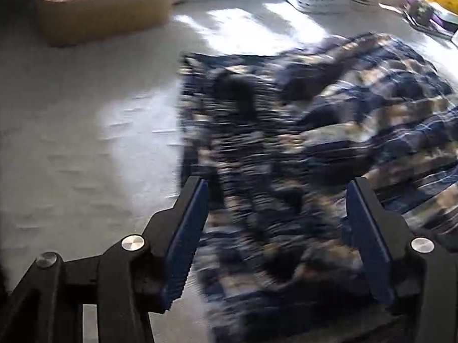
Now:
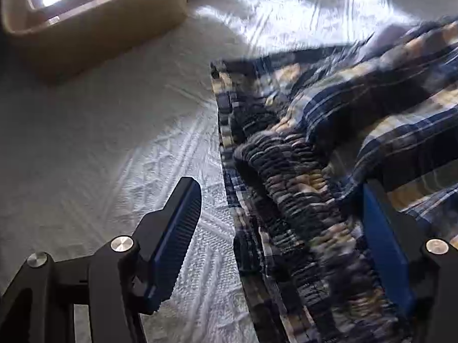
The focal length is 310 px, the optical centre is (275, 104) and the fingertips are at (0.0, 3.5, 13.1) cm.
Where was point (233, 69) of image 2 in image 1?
[200, 58]
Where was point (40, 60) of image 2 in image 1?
[50, 26]
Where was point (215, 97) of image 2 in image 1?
[182, 77]
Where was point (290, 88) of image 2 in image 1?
[235, 78]
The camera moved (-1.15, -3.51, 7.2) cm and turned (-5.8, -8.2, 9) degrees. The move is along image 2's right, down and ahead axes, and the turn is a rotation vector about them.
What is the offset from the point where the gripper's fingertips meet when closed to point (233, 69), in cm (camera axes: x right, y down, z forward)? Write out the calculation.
Match in image 1: (200, 58)
Lens distortion: small
Without the rotation = (200, 58) rotated by (5.8, 8.2, -9) degrees = (236, 36)
Shift in y = 36 - 69 = -33 px
Pixels from centre = 36 - 104 = -68 px
Depth = (focal length × move down - pixels from centre × move ahead) / shift = (310 × (-3.51) - (-68) × 7.2) / (-33) = (-1088.1 - (-489.6)) / (-33) = -598.5 / (-33) = 18.1 cm
Right of the camera = (x - centre x) × depth / focal length = (233 - 275) × 18.1 / 310 = -2.5 cm
Down from the camera = (y - centre y) × depth / focal length = (69 - 104) × 18.1 / 310 = -2.0 cm
From the fingertips = (right, down, depth) - fingertips = (-2.5, -2.0, 18.1) - (0.0, 3.5, 13.1) = (-2.5, -5.5, 5.0) cm
Between the fingers? no
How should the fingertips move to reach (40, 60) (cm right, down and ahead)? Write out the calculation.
Match in image 1: (50, 26)
Lens distortion: too large to triangulate
Depth ≈ 17.4 cm
Right of the camera ≈ -16.9 cm
Down from the camera ≈ -3.2 cm
From the fingertips = (right, down, depth) - fingertips = (-16.9, -3.2, 17.4) - (0.0, 3.5, 13.1) = (-16.9, -6.7, 4.3) cm
Between the fingers? no
